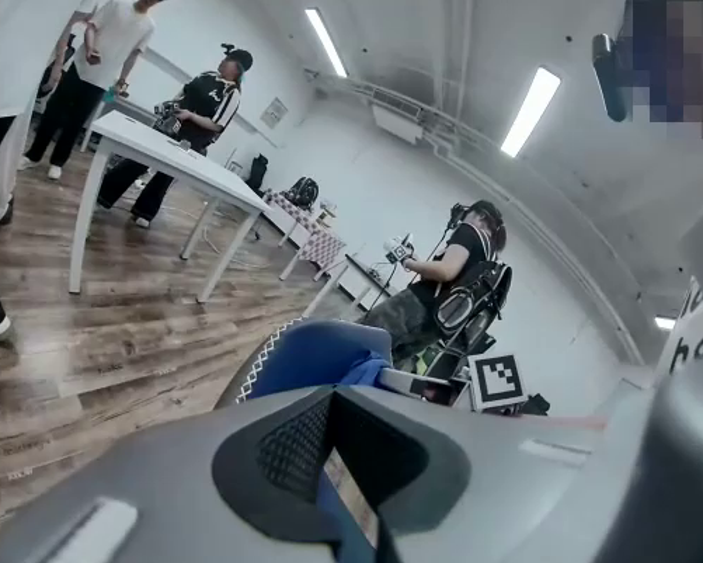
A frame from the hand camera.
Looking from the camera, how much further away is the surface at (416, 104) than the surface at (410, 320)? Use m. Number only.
1.54
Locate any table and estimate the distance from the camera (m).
(164, 153), 0.57 meters
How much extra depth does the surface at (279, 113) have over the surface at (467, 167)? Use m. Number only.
0.77
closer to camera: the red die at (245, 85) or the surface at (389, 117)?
not in this picture
